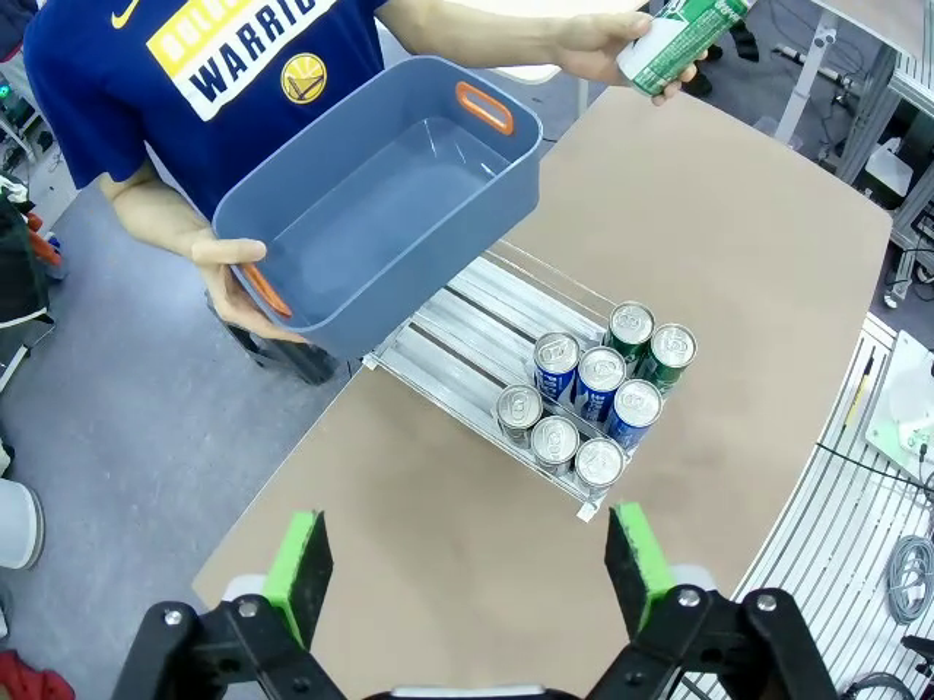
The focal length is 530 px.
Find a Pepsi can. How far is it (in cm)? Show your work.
Position in the image: (556, 349)
Edges: (536, 366), (577, 366)
Apparent size = 577 - 536 = 41 px
True size ~ 4.4 cm
Depth = focal length * true size / apparent size = 530 * 4.4 / 41 = 56.9 cm
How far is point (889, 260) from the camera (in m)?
1.58
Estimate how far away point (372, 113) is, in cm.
52.3
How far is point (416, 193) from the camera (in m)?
0.56
